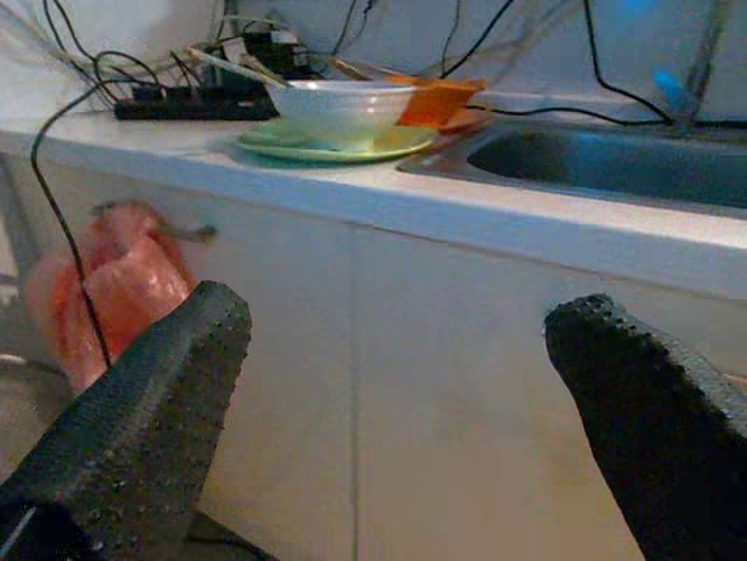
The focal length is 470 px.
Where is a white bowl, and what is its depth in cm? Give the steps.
Position in the image: (343, 113)
Edges: (280, 115), (400, 115)
Apparent size = 400 − 280 = 120 px
True size ≈ 12.6 cm
Distance from the camera = focal length × true size / apparent size = 470 × 12.6 / 120 = 49.4 cm
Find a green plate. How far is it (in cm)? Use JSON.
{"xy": [271, 139], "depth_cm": 50.1}
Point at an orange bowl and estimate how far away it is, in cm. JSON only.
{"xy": [441, 108], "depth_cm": 62.9}
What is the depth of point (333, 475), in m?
0.598
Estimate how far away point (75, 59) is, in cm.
77.2
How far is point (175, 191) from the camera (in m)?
0.528
